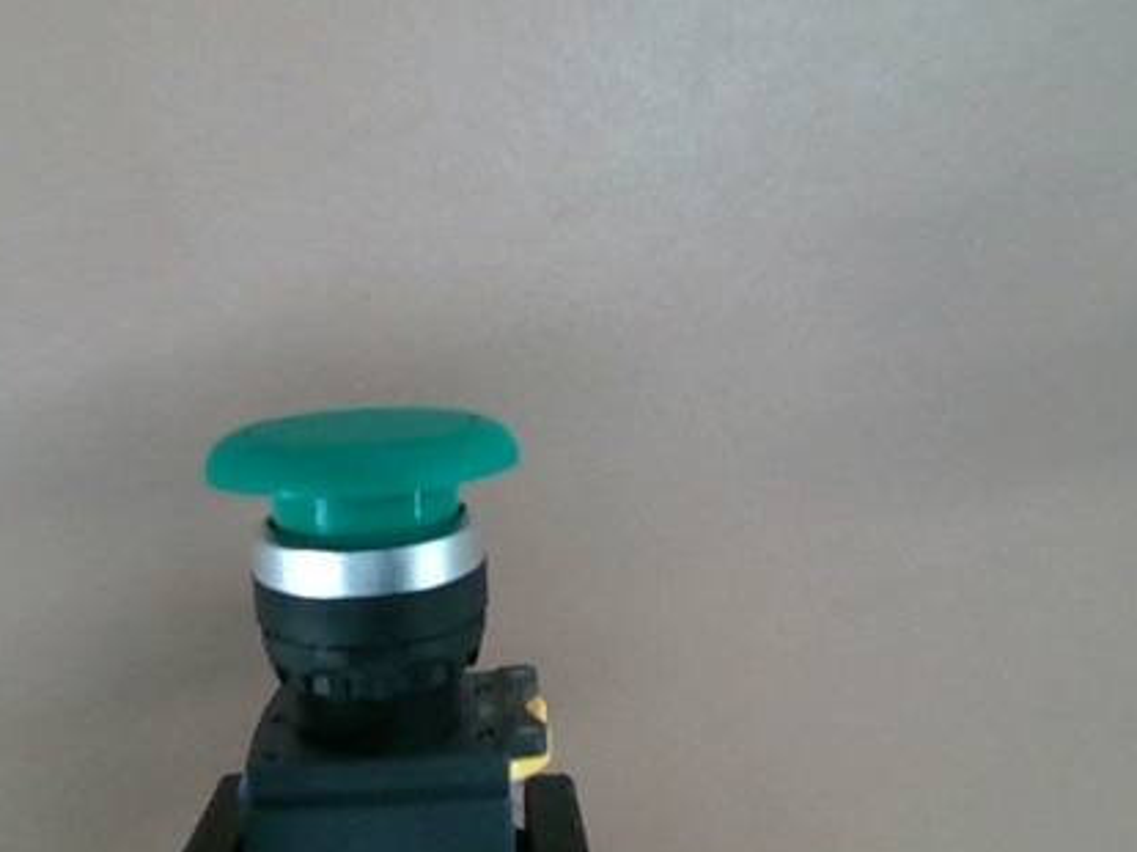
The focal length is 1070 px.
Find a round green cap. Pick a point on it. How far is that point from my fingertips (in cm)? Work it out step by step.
Where the fingertips would meet: at (395, 828), depth: about 16.4 cm
Round green cap: at (358, 479), depth: about 12.0 cm
Forward = object depth - fingertip depth = 12.0 - 16.4 = -4.4 cm
Right of the fingertips: about -0.1 cm
Down from the fingertips: about -5.5 cm
Straight-line distance = sqrt(forward^2 + right^2 + down^2) = sqrt((-4.4)^2 + (-0.1)^2 + (-5.5)^2) = 7.0 cm
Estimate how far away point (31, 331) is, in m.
0.312
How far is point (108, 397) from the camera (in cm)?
31.5
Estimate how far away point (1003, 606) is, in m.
0.319
